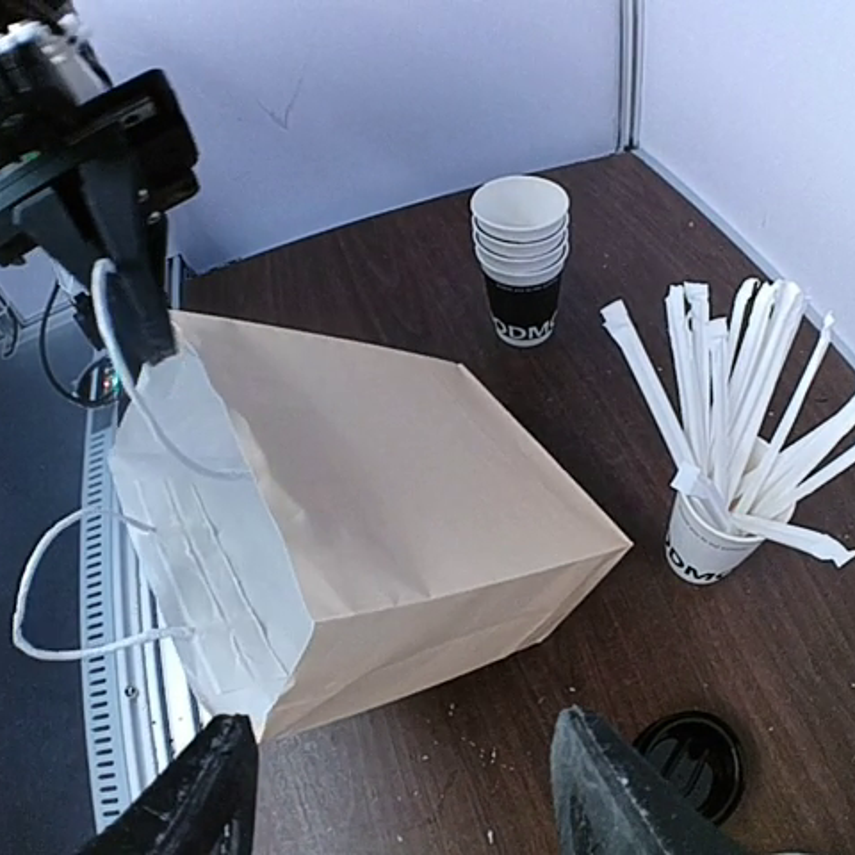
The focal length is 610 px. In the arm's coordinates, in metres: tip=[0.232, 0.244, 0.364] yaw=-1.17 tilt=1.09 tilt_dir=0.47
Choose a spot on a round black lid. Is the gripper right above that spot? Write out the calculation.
Round black lid: at (693, 749)
Where the gripper would land: (474, 808)
Gap right in the picture ~ 0.157 m
Gap up in the picture ~ 0.020 m
Picture right, in the arm's axes = (cos(yaw), sin(yaw)) = (cos(-1.17), sin(-1.17)) = (0.390, -0.921)
Picture up, in the arm's axes = (-sin(yaw), cos(yaw)) = (0.921, 0.390)
Move = gap right * picture right + gap up * picture up = 0.157 * (0.390, -0.921) + 0.020 * (0.921, 0.390) = (0.080, -0.137) m
Goal = tip + move = (0.232, 0.244) + (0.080, -0.137) = (0.312, 0.107) m
Distance to move = sqrt(0.080**2 + (-0.137)**2) = 0.159 m
Lined up (within 0.02 m)? 0.159 >= 0.02, so no
